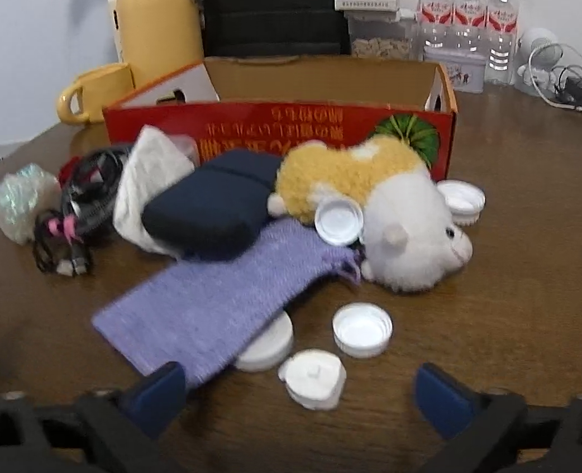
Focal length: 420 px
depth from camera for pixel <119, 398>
approximately 3.7 inches
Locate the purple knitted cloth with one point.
<224, 303>
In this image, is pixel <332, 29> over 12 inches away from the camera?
yes
